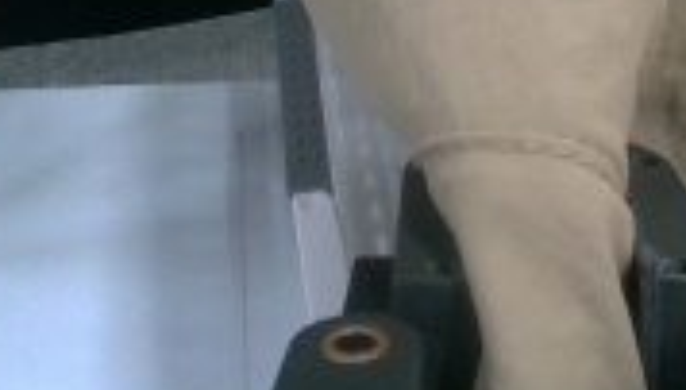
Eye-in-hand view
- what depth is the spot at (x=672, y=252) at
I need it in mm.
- 79 millimetres
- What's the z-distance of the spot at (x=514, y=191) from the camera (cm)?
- 8 centimetres
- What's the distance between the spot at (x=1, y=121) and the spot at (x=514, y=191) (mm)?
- 283 millimetres
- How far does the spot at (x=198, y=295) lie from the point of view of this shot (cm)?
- 27 centimetres
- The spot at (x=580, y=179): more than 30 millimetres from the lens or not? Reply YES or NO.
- YES
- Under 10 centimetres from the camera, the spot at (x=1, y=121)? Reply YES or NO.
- NO
